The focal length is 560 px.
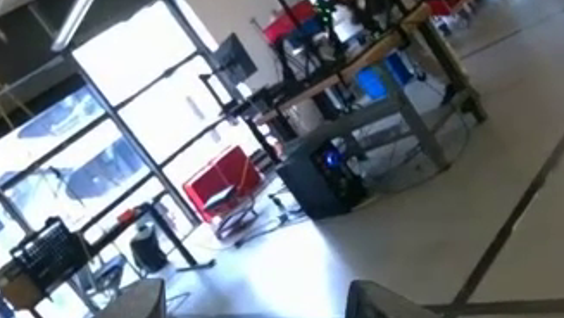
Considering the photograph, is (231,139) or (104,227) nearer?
(104,227)

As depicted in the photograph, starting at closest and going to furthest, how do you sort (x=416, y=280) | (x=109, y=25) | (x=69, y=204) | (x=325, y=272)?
(x=416, y=280)
(x=325, y=272)
(x=69, y=204)
(x=109, y=25)

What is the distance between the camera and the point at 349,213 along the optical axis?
372.7cm

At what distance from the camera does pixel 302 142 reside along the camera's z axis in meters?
3.730

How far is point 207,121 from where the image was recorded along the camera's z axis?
4.880 metres

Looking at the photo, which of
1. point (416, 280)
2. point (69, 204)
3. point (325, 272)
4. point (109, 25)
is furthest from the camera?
point (109, 25)

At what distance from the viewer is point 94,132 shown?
460.4 centimetres

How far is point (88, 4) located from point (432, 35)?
106.20 inches

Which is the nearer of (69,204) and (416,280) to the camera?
(416,280)

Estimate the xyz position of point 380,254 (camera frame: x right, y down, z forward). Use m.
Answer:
(0.500, 0.498, 2.943)

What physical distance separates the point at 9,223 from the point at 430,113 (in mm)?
3185

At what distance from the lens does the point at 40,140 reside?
442.6 centimetres

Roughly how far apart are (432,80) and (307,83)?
3.020 feet

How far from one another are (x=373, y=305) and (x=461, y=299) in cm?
230.4

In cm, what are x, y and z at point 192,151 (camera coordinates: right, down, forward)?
(-77.8, -6.4, 480.2)

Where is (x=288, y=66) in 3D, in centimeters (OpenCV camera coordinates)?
(3.2, -59.9, 380.9)

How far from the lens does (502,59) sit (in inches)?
182.75

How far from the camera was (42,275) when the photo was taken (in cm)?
384.6

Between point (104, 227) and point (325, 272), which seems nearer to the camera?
point (325, 272)

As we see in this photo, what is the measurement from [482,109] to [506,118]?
30.8cm

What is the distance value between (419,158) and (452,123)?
0.388 metres

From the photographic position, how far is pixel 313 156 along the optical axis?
3.701 metres

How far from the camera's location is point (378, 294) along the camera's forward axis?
0.098 meters
